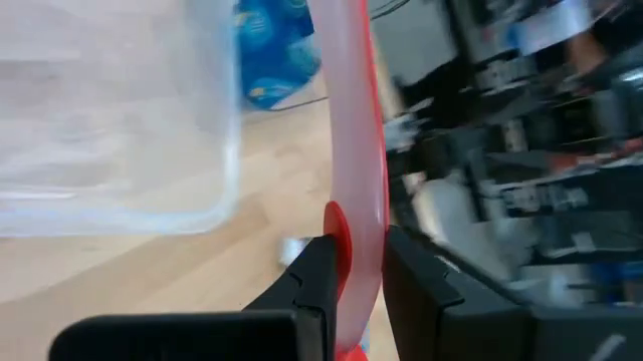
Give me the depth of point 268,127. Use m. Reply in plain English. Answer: Looking through the camera, point 268,127 is about 0.467 meters away.
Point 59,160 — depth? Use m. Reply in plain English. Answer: In camera coordinates, point 59,160 has a depth of 0.282 meters.
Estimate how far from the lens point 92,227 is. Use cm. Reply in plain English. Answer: In camera coordinates, point 92,227 has a depth of 29.0 centimeters.
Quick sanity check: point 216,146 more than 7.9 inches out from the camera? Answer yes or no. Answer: yes
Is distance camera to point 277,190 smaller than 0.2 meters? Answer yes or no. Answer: no
